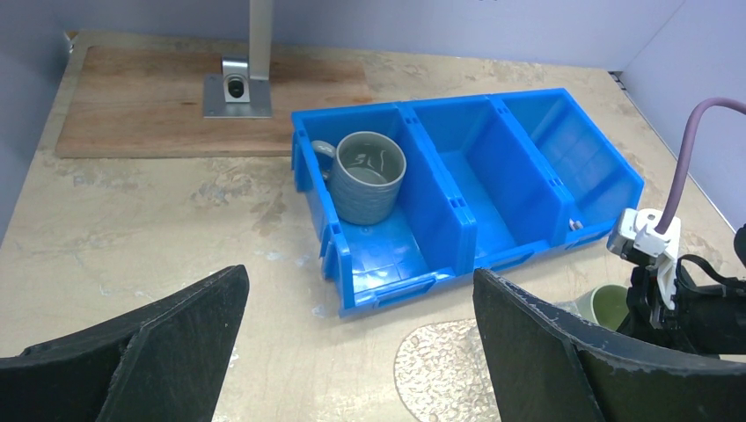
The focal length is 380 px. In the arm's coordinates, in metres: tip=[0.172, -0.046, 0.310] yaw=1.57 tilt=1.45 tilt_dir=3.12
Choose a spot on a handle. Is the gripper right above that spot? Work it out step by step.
Handle: at (325, 145)
Spot straight below the gripper: (310, 399)
Error right in the picture ≈ -0.015 m, ignoring height (the point only appears right of the landing spot because of the viewpoint)
Error up in the picture ≈ 0.281 m
Picture right, in the arm's axes = (cos(yaw), sin(yaw)) = (cos(1.57), sin(1.57)) = (0.001, 1.000)
Picture up, in the arm's axes = (-sin(yaw), cos(yaw)) = (-1.000, 0.001)
Move = error right · picture right + error up · picture up = -0.015 · (0.001, 1.000) + 0.281 · (-1.000, 0.001) = (-0.281, -0.015) m
New position = tip + move = (0.172, -0.046) + (-0.281, -0.015) = (-0.109, -0.061) m
Length of the move = √((-0.281)² + (-0.015)²) = 0.281 m
Lined up (within 0.02 m)? 0.281 ≥ 0.02, so no
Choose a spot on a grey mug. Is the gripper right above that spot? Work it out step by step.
Grey mug: at (369, 206)
Spot straight below the gripper: (310, 399)
Error right in the picture ≈ 0.049 m
Error up in the picture ≈ 0.219 m
Picture right, in the arm's axes = (cos(yaw), sin(yaw)) = (cos(1.57), sin(1.57)) = (0.001, 1.000)
Picture up, in the arm's axes = (-sin(yaw), cos(yaw)) = (-1.000, 0.001)
Move = error right · picture right + error up · picture up = 0.049 · (0.001, 1.000) + 0.219 · (-1.000, 0.001) = (-0.219, 0.049) m
New position = tip + move = (0.172, -0.046) + (-0.219, 0.049) = (-0.047, 0.003) m
Length of the move = √((-0.219)² + 0.049²) = 0.224 m
Lined up (within 0.02 m)? 0.224 ≥ 0.02, so no
